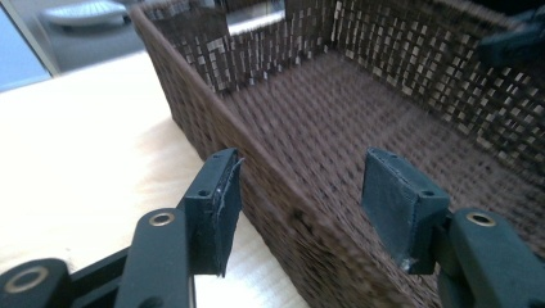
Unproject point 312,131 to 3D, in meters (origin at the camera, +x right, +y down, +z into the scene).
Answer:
(0.043, -0.025, 0.303)

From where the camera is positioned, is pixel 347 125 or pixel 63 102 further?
pixel 63 102

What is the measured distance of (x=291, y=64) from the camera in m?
0.379

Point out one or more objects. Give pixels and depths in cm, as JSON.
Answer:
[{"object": "basket", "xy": [359, 96], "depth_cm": 34.0}]

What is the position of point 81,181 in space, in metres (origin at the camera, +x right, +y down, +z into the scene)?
(-0.181, 0.026, 0.262)

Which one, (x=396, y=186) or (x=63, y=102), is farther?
(x=63, y=102)

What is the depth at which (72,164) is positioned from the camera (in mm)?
275

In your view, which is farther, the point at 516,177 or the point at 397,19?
the point at 397,19

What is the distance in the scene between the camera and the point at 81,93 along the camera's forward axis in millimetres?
348

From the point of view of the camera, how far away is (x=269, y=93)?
34.3 centimetres

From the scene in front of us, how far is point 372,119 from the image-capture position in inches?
12.45

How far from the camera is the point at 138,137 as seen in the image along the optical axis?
11.84 inches

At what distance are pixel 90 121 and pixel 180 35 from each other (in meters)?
0.146

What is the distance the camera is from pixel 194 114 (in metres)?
0.219

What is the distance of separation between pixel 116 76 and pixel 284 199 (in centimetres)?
34.2

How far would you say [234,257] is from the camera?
22.1cm

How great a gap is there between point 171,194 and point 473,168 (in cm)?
29.5

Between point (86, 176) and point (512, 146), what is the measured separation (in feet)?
1.368
